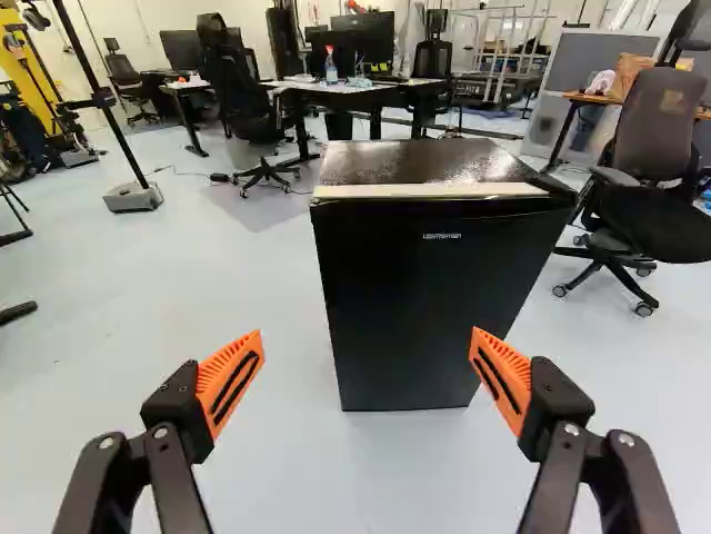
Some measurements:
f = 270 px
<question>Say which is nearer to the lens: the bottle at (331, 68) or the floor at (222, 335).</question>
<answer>the floor</answer>
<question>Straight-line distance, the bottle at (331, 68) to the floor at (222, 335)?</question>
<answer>7 feet</answer>
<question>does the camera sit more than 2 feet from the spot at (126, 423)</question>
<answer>yes</answer>
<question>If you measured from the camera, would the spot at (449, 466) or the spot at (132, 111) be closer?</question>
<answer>the spot at (449, 466)</answer>
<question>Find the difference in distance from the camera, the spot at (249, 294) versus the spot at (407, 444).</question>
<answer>2 feet</answer>
